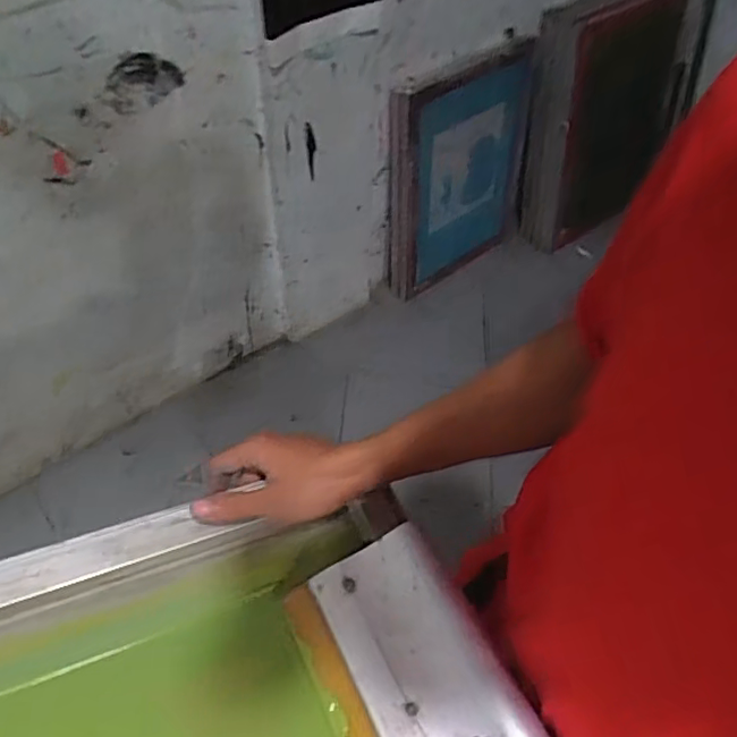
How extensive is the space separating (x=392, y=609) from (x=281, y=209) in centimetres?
128.2

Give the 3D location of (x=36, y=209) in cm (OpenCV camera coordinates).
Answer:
(-61.3, -29.4, 121.4)

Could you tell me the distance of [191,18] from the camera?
44.24 inches

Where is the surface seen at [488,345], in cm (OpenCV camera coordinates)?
(39.9, -7.8, 219.2)

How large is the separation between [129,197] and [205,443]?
2.820ft

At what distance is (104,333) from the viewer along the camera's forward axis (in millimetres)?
1546

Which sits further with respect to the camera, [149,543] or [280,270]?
[280,270]

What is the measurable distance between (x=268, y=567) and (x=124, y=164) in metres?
1.031

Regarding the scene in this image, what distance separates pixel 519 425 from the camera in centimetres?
52.1

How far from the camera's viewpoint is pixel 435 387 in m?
2.075

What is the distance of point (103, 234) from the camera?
1361 mm

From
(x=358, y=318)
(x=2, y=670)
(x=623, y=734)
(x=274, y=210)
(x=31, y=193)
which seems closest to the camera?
(x=623, y=734)

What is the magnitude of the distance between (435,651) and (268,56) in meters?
1.132

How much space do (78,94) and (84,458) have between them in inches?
38.95

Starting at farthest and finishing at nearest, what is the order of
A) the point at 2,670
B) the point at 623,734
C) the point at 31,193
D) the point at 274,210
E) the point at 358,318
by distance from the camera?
1. the point at 358,318
2. the point at 274,210
3. the point at 31,193
4. the point at 2,670
5. the point at 623,734

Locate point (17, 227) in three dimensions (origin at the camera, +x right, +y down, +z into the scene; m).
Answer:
(-0.649, -0.261, 1.215)

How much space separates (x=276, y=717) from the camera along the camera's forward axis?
451 millimetres

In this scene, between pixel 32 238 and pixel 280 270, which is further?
pixel 280 270

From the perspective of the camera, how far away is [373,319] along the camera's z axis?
1.999 metres

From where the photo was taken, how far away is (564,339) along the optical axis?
1.660 feet

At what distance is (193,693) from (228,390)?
1.496m

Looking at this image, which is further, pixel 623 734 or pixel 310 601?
pixel 310 601

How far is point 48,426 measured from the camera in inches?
64.20
